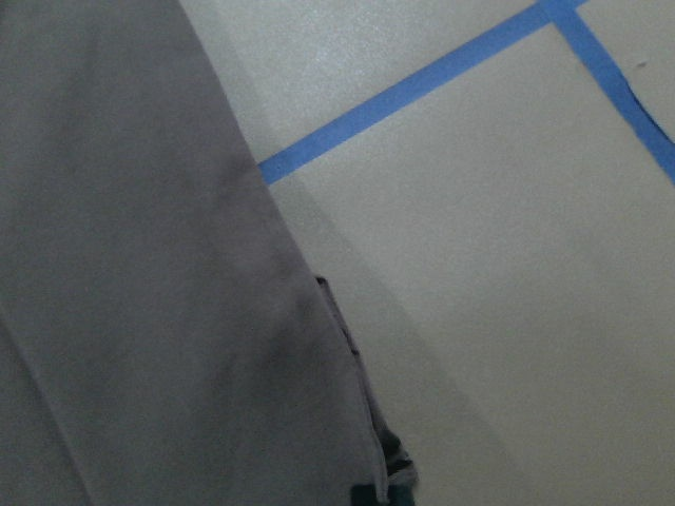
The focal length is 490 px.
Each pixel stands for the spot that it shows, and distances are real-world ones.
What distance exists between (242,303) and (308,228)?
3.9 centimetres

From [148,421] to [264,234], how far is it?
0.085m

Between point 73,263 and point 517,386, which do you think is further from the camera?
point 73,263

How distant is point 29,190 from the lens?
0.684ft

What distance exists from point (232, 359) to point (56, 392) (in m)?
0.074

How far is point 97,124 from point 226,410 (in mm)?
133

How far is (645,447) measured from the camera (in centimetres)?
16.4

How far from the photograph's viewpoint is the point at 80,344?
197 mm

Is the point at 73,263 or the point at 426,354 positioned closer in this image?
the point at 426,354

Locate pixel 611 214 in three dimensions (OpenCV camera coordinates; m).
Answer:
(0.100, -0.014, 0.178)

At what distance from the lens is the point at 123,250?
20.2cm

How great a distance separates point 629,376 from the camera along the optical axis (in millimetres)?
168

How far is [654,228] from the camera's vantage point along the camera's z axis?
0.176 meters

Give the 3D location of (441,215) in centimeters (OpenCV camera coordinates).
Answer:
(3.9, -1.4, 18.7)

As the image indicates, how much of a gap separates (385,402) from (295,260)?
6.3 cm

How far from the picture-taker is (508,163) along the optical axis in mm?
187

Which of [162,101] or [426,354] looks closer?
[426,354]

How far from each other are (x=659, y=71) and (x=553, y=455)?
148 mm

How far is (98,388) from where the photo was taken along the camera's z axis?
193 millimetres

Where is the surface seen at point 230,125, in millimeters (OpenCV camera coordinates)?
(-45, -52, 203)

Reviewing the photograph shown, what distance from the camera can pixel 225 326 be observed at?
19.0 centimetres
